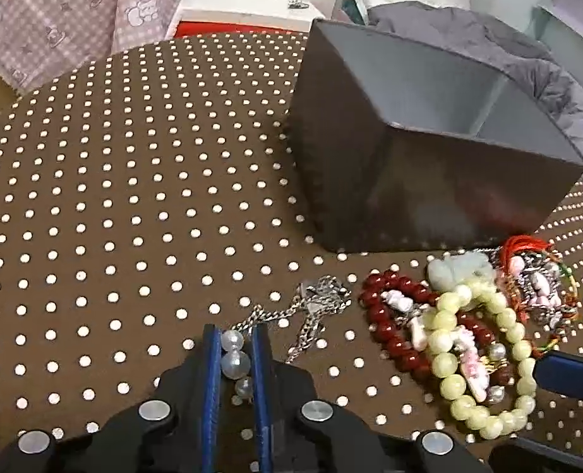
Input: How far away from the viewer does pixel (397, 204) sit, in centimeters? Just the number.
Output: 15.1
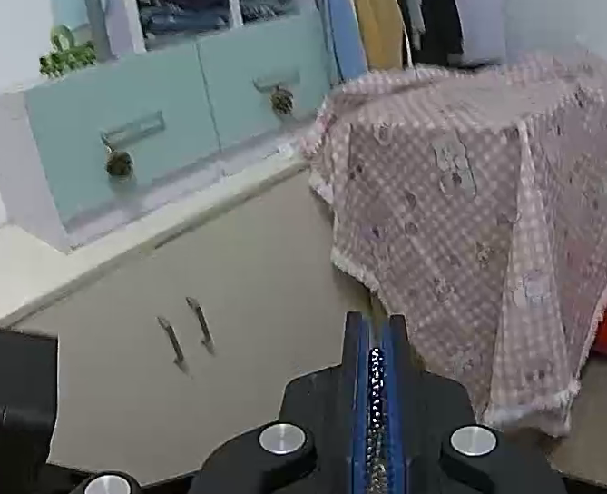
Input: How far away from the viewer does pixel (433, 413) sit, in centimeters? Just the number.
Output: 9.0
